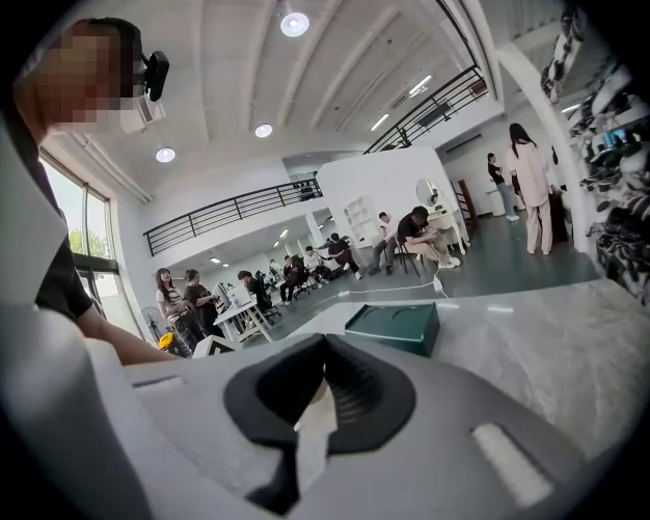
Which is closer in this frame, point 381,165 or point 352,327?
point 352,327

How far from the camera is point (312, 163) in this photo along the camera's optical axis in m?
7.025

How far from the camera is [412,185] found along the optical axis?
9.976ft

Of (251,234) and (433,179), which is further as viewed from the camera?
(251,234)

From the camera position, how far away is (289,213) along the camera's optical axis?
5590 mm

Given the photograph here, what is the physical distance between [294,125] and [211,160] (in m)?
3.980

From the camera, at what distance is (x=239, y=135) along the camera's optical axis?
4951 millimetres

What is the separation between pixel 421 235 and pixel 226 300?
3260 millimetres

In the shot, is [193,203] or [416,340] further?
[193,203]

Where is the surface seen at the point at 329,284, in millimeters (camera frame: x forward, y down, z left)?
(4568, 735, -138)

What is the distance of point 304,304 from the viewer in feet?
12.358

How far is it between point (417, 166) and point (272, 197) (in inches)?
191.46

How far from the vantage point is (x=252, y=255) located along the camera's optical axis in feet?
24.554

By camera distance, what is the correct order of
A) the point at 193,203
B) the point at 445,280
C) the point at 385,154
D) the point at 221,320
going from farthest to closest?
the point at 193,203 → the point at 385,154 → the point at 445,280 → the point at 221,320

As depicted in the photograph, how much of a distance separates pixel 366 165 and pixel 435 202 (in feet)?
6.917

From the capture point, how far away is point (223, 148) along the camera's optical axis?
15.566 ft

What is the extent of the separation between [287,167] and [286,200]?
212.8cm

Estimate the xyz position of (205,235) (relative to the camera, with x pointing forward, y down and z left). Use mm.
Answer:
(4323, -799, 3905)

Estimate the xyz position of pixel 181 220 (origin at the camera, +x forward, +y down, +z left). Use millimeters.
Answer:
(4001, -1289, 4769)

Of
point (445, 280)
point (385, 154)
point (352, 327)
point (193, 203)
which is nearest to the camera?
point (352, 327)

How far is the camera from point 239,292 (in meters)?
2.006

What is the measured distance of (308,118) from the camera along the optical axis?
5.624 meters

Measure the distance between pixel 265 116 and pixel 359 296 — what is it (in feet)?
24.070
